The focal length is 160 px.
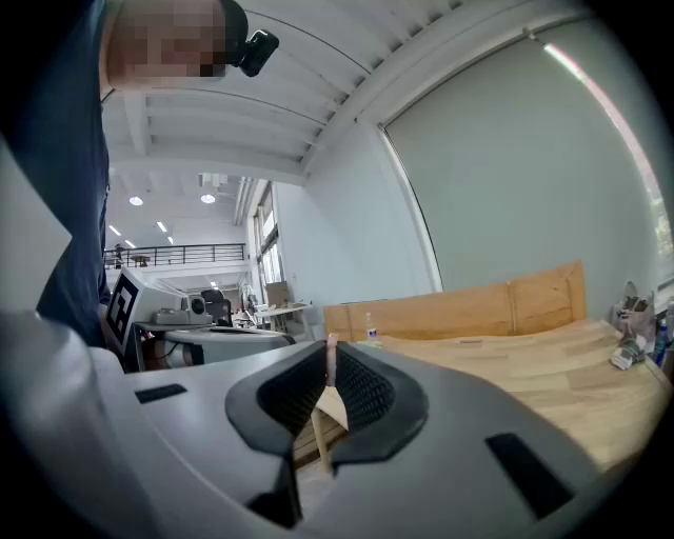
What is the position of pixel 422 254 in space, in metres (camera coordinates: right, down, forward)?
(0.569, -0.078, 0.963)

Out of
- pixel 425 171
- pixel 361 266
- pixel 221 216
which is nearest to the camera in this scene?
pixel 425 171

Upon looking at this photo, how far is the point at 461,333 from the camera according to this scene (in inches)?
29.51

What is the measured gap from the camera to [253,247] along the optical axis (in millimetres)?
5954

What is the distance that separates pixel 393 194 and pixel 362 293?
0.880 m

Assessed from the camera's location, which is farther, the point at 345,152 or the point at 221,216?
the point at 221,216

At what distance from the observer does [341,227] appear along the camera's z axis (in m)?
1.604

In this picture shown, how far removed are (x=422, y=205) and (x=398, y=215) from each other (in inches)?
8.97

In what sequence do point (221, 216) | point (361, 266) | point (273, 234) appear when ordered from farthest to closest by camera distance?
point (221, 216) > point (273, 234) > point (361, 266)

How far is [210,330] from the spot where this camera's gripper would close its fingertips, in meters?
0.161

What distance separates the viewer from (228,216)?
19.880ft

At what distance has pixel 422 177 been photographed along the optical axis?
3.418 ft

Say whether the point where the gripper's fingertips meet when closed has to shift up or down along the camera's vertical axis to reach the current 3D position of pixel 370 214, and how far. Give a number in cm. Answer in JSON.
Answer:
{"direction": "up", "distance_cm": 49.8}

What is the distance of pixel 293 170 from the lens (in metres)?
1.928

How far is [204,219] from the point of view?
5.589 metres

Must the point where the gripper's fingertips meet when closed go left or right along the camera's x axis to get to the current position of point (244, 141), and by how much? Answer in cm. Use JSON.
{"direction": "left", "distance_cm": 109.4}

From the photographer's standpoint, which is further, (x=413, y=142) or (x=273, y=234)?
(x=273, y=234)

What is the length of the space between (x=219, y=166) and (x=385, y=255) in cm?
204.8

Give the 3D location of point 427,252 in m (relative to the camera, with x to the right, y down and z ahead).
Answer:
(0.625, -0.096, 0.999)

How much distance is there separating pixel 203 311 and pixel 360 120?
191.3 cm

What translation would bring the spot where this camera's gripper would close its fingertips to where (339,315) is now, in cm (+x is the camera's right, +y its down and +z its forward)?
(4.8, 46.6, 152.5)

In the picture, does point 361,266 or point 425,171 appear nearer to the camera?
point 425,171

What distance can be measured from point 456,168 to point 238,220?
7724 mm

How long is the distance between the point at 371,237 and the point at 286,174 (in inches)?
56.99

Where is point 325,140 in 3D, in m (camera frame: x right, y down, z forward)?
(-0.114, -1.465, 1.570)

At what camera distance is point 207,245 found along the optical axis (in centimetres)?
590.4

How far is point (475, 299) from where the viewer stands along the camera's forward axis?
0.698 meters
